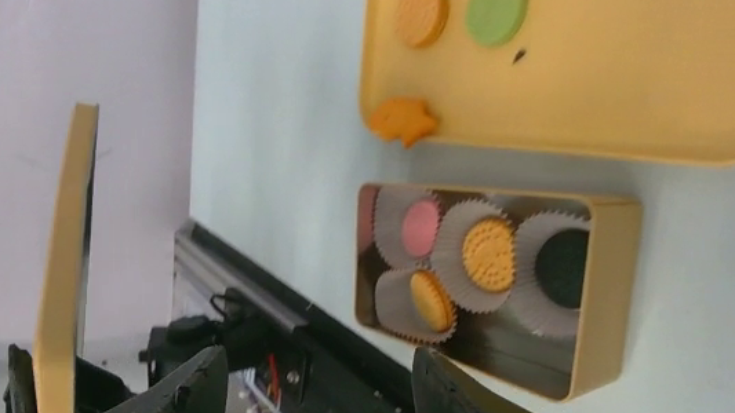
- Would cropping away the left half of the photo leave the part of the tray @ (622, 55) in it?
- yes
- To hold on to the part of the tray @ (622, 55) with a single half-width crop, which side should I cut away, right or left?
- left
